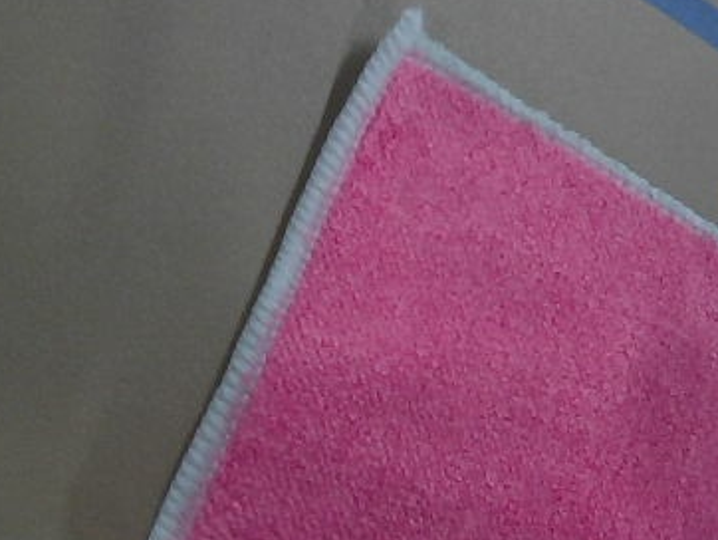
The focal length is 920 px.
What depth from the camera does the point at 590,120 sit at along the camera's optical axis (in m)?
0.22

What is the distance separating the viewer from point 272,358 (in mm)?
188

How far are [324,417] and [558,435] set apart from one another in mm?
60

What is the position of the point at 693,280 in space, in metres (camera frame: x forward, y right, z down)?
(0.232, 0.087, 0.003)

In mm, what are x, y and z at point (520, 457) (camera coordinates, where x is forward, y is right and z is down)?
(211, 38, 44)

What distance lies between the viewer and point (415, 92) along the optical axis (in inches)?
7.96

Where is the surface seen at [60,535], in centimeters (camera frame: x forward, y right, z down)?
(17.4, -5.5, 4.9)

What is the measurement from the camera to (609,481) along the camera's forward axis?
221 mm

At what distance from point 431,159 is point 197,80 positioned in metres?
0.05

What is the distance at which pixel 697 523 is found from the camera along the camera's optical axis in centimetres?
23.2

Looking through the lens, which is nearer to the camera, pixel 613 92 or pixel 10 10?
pixel 10 10

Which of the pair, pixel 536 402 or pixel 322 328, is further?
pixel 536 402

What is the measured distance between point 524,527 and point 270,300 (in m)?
0.08

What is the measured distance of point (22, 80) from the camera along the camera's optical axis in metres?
0.17

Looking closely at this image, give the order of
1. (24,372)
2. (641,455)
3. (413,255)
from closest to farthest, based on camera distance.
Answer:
1. (24,372)
2. (413,255)
3. (641,455)

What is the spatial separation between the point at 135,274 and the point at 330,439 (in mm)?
51

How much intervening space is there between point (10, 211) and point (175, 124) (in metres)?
0.03

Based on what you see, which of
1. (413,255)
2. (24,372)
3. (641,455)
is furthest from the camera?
(641,455)

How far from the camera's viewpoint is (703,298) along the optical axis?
0.23m

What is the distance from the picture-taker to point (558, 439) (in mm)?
215

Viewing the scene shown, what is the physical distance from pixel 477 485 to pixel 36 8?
5.21 inches

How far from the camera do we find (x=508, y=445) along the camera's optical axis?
0.21 meters

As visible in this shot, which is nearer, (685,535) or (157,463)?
(157,463)
